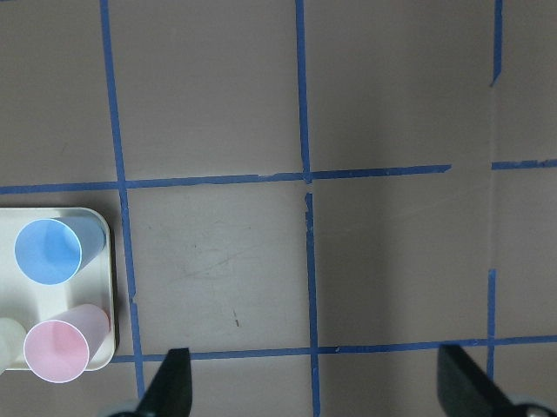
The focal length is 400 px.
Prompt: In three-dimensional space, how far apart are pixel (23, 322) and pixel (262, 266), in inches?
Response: About 13.2 inches apart.

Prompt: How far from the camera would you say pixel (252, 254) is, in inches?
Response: It's roughly 21.1 inches from the lens.

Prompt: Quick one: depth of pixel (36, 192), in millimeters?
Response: Depth: 525 millimeters.

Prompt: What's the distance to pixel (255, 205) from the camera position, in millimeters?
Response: The camera is 527 millimeters from pixel (255, 205).

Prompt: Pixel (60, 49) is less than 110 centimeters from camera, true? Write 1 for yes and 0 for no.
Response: 1

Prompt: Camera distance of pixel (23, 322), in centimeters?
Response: That's 54.5 centimeters.

